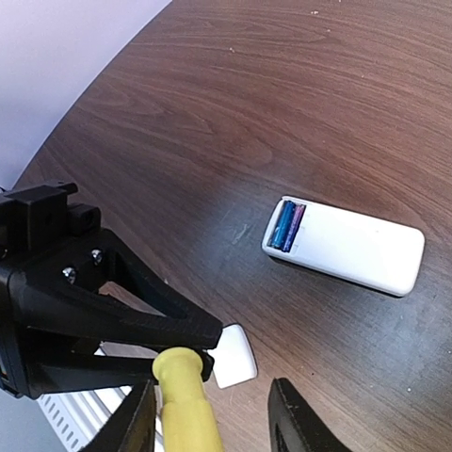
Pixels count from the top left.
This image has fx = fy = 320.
In the camera view, does sliding the remote control away from the blue batteries mean moving it left or right?
A: right
B: left
A
If someone pokes the left side of the blue batteries from the camera's perspective, does it slide farther or closer with respect to the remote control?
A: farther
B: closer
B
